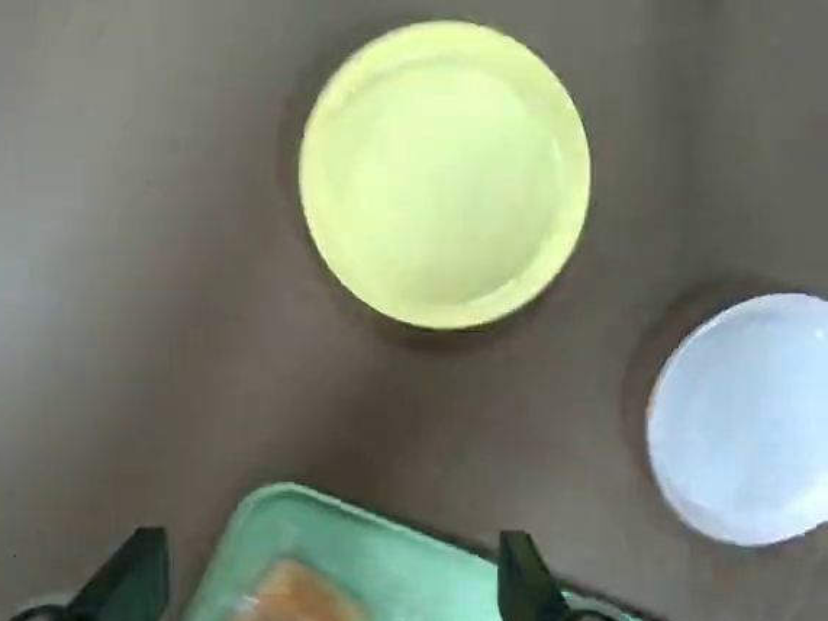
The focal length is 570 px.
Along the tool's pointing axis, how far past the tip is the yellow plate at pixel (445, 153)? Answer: It's 0.229 metres.
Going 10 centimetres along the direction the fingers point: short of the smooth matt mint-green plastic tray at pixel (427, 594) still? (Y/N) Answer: Y
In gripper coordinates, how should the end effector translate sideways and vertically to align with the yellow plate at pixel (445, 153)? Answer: Go 0.056 metres right and 0.154 metres up.
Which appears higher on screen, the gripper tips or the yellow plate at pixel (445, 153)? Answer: In the picture, the yellow plate at pixel (445, 153) appears higher than the gripper tips.
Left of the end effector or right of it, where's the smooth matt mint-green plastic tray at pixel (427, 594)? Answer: From what I can see, right.
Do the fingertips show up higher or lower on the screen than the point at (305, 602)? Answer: The fingertips are higher in the frame.
